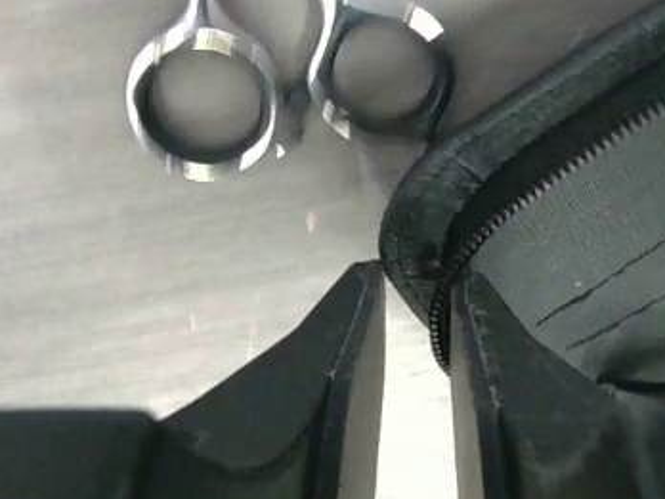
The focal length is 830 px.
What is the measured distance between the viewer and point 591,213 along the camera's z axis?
154mm

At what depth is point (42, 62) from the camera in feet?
0.457

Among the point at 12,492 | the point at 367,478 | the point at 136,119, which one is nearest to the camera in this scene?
the point at 12,492

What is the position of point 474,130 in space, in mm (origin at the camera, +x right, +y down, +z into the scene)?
(26, -22, 147)

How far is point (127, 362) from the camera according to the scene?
178 millimetres

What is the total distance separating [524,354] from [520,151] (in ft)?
0.196

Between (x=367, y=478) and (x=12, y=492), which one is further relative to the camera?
(x=367, y=478)

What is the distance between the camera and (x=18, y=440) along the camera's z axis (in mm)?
36

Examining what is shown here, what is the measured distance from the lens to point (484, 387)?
3.52 inches

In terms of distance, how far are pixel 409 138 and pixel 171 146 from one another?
43 millimetres

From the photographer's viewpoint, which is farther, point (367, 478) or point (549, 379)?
point (367, 478)

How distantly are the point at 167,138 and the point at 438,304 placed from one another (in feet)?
0.196

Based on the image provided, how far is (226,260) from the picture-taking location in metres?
0.165

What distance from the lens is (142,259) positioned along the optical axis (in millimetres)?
163

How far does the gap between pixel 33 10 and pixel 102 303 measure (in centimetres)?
5.9

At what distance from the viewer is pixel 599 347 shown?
0.573ft

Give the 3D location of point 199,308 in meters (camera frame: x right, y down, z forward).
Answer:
(-0.026, 0.011, 0.171)
